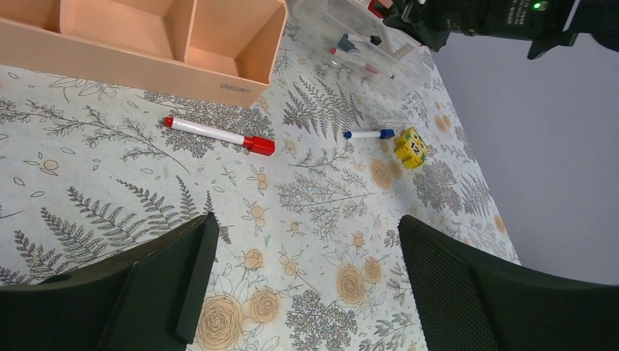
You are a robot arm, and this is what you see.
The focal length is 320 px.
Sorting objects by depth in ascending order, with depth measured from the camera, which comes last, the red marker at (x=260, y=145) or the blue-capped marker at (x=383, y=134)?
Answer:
The blue-capped marker
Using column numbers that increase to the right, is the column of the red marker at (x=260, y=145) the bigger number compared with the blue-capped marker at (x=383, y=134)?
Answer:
No
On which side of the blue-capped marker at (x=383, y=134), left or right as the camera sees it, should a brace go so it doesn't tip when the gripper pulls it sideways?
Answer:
Left
